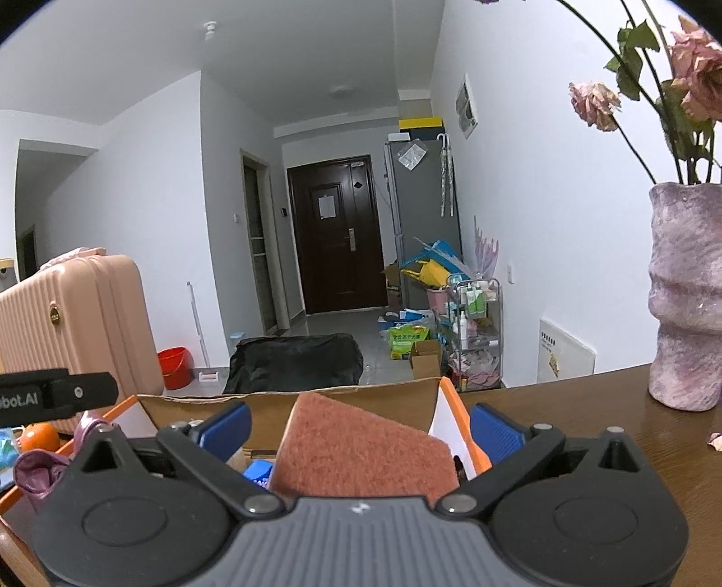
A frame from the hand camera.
How far back is the box at pixel (447, 407) relative to the brown-red scouring sponge at pixel (361, 452), as seen by the camera? Answer in a sentence.
Answer:
My estimate is 0.3 feet.
I'd like the distance from the camera to the point at (395, 286). Answer in a sentence.
Answer:
That's 13.7 feet.
I'm wondering how far the box at pixel (447, 407) is from the brown-red scouring sponge at pixel (361, 452). Tell me briefly.
Answer:
About 0.4 feet, straight-line.
Identify whichever of the point at (502, 244) and the point at (167, 130) lies farther from the camera. Tell me briefly.
Answer:
Farther: the point at (167, 130)
Distance from camera to the point at (313, 316): does it exceed 30 feet? Answer yes or no.
Answer:
No
Does the camera see the point at (148, 98) from a shorter distance than the point at (351, 298)? Answer yes or no.
Answer:
Yes
